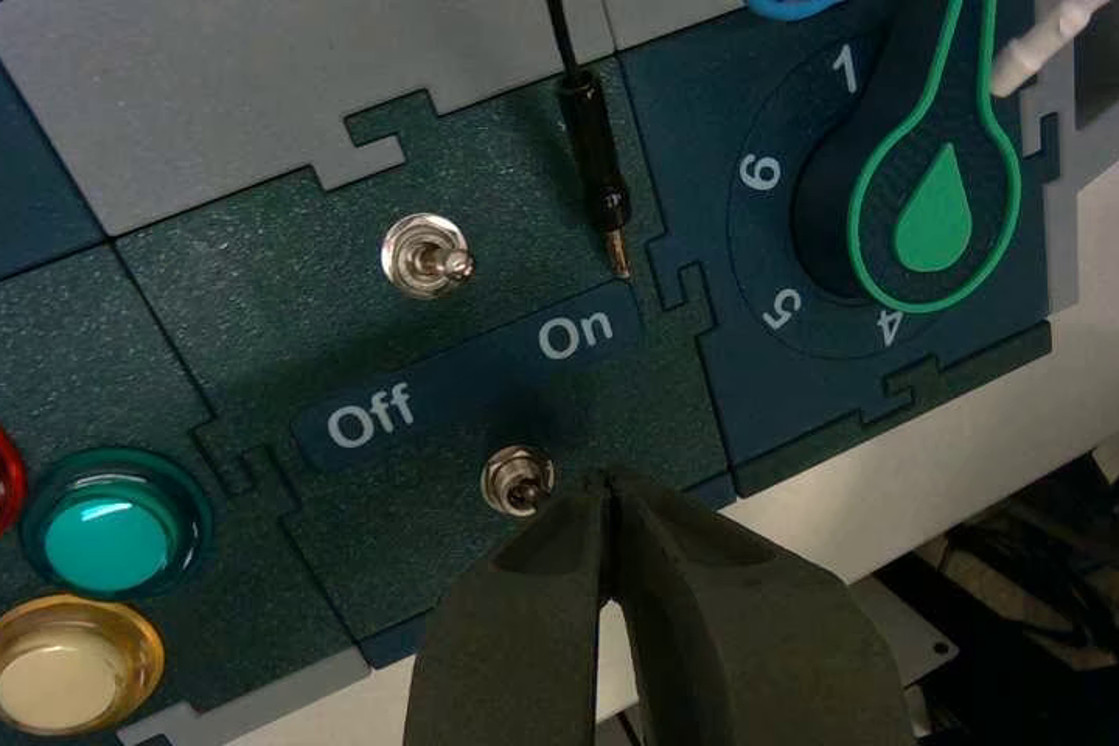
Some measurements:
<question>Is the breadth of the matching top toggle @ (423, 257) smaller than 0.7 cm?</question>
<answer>no</answer>
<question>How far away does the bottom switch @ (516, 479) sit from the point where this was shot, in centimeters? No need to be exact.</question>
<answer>15 cm</answer>
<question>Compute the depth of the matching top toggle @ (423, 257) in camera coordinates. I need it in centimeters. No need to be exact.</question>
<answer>13 cm</answer>
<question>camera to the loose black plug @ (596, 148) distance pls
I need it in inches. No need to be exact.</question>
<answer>5 in</answer>
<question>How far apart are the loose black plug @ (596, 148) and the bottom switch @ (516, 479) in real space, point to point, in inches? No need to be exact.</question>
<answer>3 in</answer>
